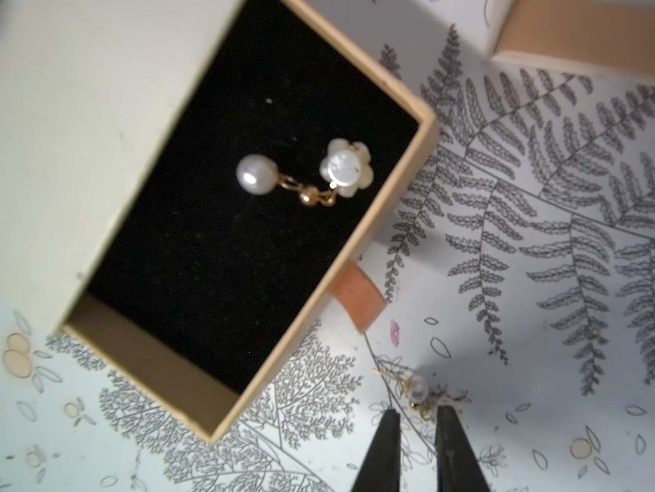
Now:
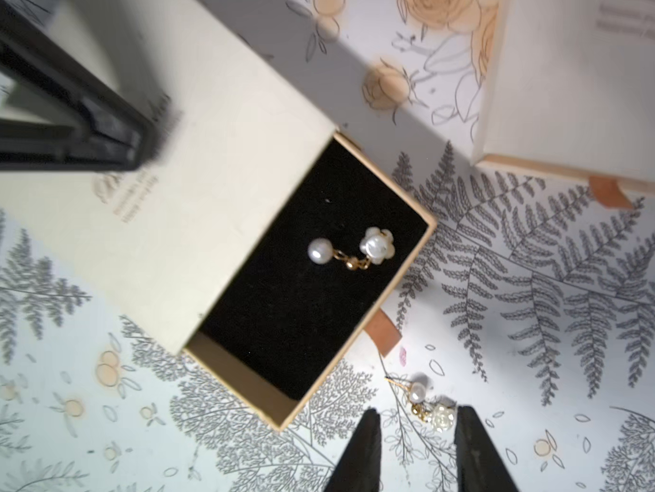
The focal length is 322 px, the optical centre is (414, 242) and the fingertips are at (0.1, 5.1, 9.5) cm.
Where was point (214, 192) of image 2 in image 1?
[82, 81]
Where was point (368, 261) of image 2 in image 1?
[334, 193]
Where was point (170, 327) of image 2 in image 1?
[39, 295]
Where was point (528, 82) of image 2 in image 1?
out of view
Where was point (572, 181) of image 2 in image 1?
[631, 80]
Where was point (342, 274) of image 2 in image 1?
[297, 215]
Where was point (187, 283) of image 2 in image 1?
[58, 228]
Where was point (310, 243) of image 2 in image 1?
[240, 162]
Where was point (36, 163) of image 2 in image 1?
out of view
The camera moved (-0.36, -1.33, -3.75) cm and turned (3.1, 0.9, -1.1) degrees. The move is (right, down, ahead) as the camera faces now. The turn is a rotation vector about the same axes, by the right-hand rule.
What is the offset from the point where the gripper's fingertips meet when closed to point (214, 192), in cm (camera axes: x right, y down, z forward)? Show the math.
Same point in image 1: (82, 81)
Lens distortion: small
With the camera's turn undone = (82, 81) rotated by (-3.1, -0.9, 1.1) degrees = (83, 94)
Disparity in x = 83 − 214 = -131 px
Pixels from centre = 83 − 414 = -331 px
Depth = (focal length × move right − pixels from centre × move ahead) / disparity = (322 × (-0.36) − (-331) × (-3.75)) / (-131) = (-115.92 − 1241.25) / (-131) = -1357.17 / (-131) = 10.4 cm
Right of the camera = (x − centre x) × depth / focal length = (214 − 414) × 10.4 / 322 = -6.5 cm
Down from the camera = (y − centre y) × depth / focal length = (192 − 242) × 10.4 / 322 = -1.6 cm
Offset = (right, down, depth) − fingertips = (-6.5, -1.6, 10.4) − (0.1, 5.1, 9.5) = (-6.6, -6.7, 0.9) cm
Between the fingers? no
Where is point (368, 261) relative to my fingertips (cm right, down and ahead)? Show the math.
Same point in image 1: (334, 193)
Lens distortion: small
With the camera's turn undone = (334, 193) rotated by (-3.1, -0.9, 1.1) degrees = (330, 209)
Disparity in y = 209 − 261 = -52 px
Pixels from centre = 209 − 242 = -33 px
Depth = (focal length × move down − pixels from centre × move ahead) / disparity = (322 × (-1.33) − (-33) × (-3.75)) / (-52) = (-428.26 − 123.75) / (-52) = -552.01 / (-52) = 10.6 cm
Right of the camera = (x − centre x) × depth / focal length = (368 − 414) × 10.6 / 322 = -1.5 cm
Down from the camera = (y − centre y) × depth / focal length = (261 − 242) × 10.6 / 322 = 0.6 cm
Offset = (right, down, depth) − fingertips = (-1.5, 0.6, 10.6) − (0.1, 5.1, 9.5) = (-1.6, -4.5, 1.1) cm
Between the fingers? no
